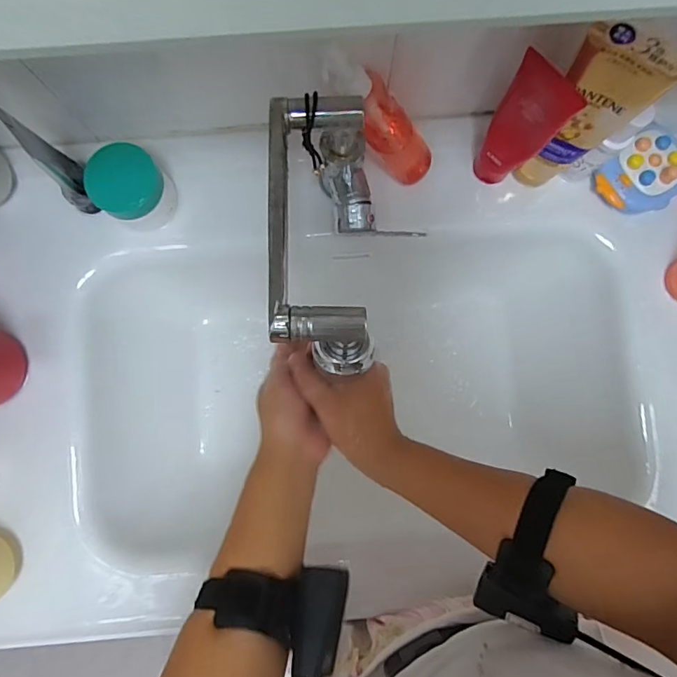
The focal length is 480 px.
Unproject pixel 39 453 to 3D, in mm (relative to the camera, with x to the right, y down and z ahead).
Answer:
(-309, 119, 493)

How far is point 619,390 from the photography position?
0.500 meters

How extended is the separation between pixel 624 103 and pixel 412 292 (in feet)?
0.983

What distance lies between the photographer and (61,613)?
1.518ft

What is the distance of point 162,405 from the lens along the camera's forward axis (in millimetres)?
556

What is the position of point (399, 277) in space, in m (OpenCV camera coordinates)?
(0.077, -0.078, 0.603)

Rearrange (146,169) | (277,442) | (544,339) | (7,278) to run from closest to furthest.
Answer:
(277,442) → (146,169) → (7,278) → (544,339)

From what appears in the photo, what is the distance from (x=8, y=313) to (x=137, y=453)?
197 mm

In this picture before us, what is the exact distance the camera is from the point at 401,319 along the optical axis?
24.18 inches

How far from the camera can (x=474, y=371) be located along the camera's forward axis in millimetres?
601

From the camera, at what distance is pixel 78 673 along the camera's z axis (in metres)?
0.652

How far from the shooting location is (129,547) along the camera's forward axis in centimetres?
51.6

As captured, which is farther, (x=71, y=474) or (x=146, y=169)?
(x=71, y=474)

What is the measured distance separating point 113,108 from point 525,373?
52.9 centimetres

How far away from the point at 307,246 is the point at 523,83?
0.270 m

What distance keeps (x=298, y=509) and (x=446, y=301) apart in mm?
340

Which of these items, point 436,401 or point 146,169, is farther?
point 436,401

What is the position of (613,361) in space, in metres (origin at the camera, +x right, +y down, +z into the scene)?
(0.294, 0.025, 0.506)

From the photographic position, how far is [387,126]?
0.438 m

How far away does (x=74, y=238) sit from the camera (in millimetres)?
500

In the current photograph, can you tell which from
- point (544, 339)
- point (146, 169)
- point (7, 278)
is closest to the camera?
point (146, 169)

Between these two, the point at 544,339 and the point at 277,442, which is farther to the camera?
the point at 544,339

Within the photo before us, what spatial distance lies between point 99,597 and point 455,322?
1.648 feet
